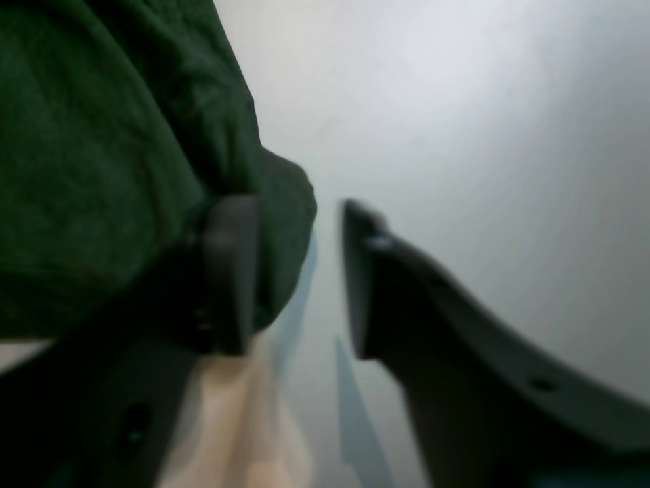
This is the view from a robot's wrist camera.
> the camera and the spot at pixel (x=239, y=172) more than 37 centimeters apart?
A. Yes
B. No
B
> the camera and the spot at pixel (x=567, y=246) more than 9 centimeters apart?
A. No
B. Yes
B
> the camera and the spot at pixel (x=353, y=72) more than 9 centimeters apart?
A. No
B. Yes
B
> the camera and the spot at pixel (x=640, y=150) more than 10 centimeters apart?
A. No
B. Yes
B
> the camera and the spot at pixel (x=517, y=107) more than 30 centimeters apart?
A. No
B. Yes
A
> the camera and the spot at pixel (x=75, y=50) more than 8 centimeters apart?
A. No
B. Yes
B
